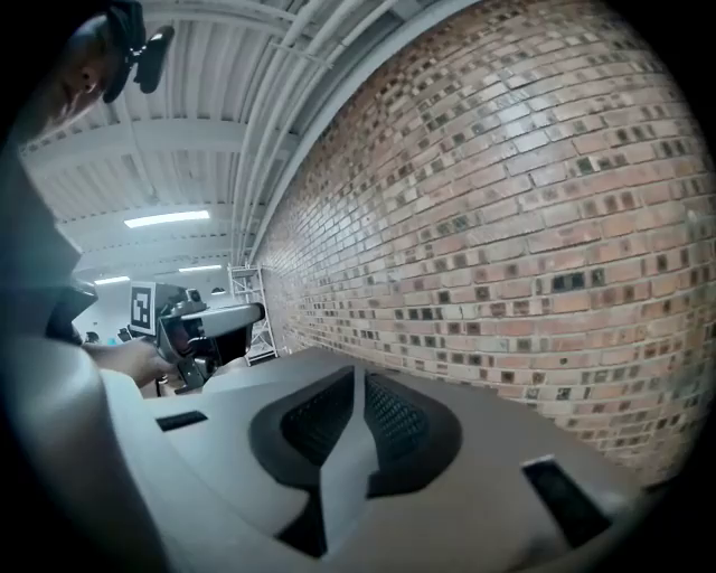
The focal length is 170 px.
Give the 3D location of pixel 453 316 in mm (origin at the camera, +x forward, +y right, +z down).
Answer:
(566, 354, 126)

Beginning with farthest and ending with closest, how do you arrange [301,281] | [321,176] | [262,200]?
1. [262,200]
2. [301,281]
3. [321,176]

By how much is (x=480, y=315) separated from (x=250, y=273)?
3.987m

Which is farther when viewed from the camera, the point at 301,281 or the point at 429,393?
the point at 301,281

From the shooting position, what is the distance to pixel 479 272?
482mm

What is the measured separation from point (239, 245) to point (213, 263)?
1672 mm

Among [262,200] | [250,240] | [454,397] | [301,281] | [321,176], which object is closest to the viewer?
[454,397]

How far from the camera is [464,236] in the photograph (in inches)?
19.74

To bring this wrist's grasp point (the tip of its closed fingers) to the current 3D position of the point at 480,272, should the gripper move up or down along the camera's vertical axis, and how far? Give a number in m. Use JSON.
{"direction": "up", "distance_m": 0.084}

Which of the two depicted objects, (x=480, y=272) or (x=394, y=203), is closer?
(x=480, y=272)

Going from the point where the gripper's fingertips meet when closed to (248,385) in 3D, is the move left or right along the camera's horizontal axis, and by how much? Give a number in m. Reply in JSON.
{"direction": "left", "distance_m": 0.550}

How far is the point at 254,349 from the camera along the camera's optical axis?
3065 mm

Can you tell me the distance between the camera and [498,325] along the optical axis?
44.6 centimetres

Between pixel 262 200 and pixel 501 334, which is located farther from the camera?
pixel 262 200

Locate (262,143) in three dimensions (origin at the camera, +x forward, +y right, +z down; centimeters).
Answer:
(109.4, -83.0, -120.2)

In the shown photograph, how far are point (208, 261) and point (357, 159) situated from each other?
553.8 centimetres

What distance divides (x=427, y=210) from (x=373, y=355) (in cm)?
79.6

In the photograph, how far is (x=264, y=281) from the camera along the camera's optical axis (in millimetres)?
3123

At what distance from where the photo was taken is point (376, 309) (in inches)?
33.98

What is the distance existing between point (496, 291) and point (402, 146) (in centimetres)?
69.4

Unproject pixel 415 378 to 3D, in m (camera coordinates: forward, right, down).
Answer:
(0.592, 0.228, 0.384)

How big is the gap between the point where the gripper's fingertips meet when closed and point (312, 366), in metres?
0.911

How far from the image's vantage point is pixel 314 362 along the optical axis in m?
0.934

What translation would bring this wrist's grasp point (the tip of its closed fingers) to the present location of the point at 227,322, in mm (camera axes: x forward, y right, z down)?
(67, -153, -3)

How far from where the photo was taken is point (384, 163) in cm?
69.5

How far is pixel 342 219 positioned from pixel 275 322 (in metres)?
2.528

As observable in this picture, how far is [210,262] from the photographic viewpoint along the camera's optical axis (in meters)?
4.098
